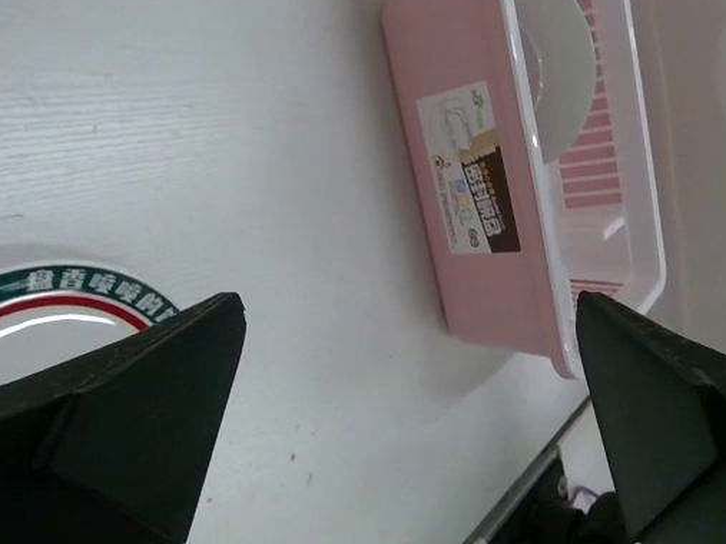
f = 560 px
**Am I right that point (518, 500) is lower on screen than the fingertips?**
yes

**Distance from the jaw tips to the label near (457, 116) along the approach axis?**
12.4in

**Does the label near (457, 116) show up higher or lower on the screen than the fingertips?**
higher

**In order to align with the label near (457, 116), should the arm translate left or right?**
right

